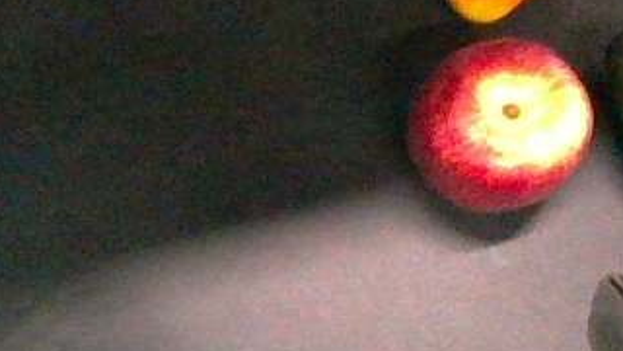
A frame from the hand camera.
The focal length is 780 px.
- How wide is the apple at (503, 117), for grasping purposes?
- Edge to edge, the apple at (503, 117) spans 8.0 centimeters.
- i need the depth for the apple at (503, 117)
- The distance between the lens and the apple at (503, 117) is 33.3 centimeters.
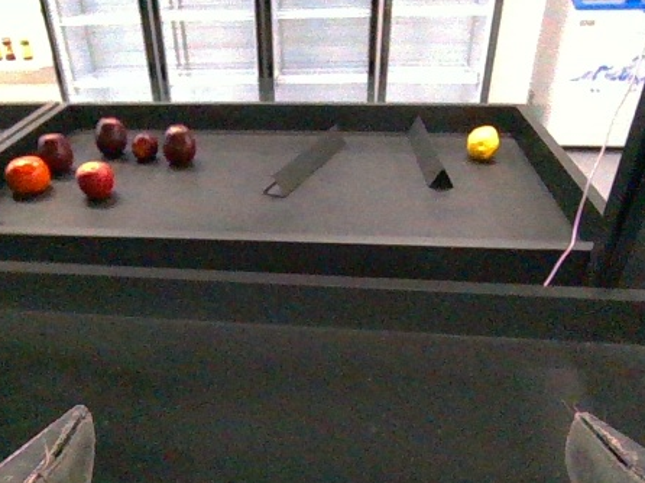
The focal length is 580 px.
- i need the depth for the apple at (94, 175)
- The distance between the lens and the apple at (94, 175) is 113.0 centimeters.
